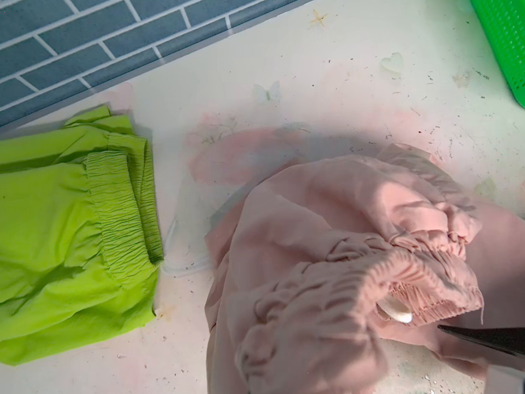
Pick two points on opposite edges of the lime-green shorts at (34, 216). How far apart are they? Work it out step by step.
Physical size ≈ 27.6 cm
Edges: (25, 136), (50, 355)
Apparent size = √((50 − 25)² + (355 − 136)²) = 220 px
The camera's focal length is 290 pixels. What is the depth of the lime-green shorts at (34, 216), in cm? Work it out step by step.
Depth = focal length × physical size / apparent size = 290 × 27.6 / 220 = 36.4 cm
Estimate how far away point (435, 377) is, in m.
0.347
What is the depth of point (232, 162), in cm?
41.4
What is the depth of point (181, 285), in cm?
37.8
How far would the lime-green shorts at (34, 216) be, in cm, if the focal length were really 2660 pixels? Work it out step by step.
Depth = focal length × physical size / apparent size = 2660 × 27.6 / 220 = 333.7 cm
